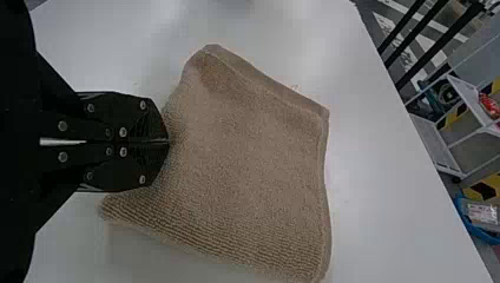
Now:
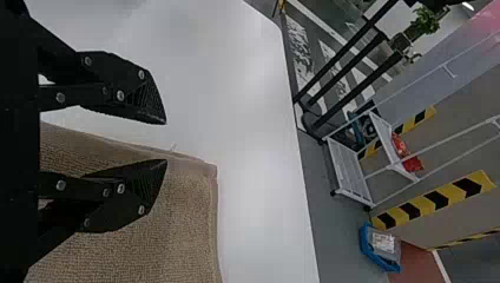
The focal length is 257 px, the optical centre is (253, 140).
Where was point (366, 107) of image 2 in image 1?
[440, 73]
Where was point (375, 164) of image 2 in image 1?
[460, 131]
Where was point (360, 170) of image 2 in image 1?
[441, 140]
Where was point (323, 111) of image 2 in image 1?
hidden
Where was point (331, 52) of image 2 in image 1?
[389, 22]
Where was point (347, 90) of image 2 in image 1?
[413, 59]
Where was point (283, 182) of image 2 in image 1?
[396, 125]
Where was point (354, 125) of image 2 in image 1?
[428, 94]
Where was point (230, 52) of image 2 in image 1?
[321, 29]
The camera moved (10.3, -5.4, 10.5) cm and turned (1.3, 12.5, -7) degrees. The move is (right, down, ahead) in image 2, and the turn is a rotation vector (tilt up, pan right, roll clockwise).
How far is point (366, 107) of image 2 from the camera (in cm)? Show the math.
Same point in image 1: (440, 73)
Lens distortion: small
With the camera's turn undone = (440, 73) rotated by (-1.3, -12.5, 7) degrees = (370, 104)
Parallax in x = 370 - 366 = 4 px, too small to triangulate
Depth ~ 259.0 cm
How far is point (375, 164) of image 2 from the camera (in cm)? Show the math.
Same point in image 1: (460, 131)
Lens distortion: small
With the camera's turn undone = (460, 131) rotated by (-1.3, -12.5, 7) degrees = (380, 156)
Parallax in y = 156 - 164 = -8 px, too small to triangulate
Depth ~ 218.8 cm
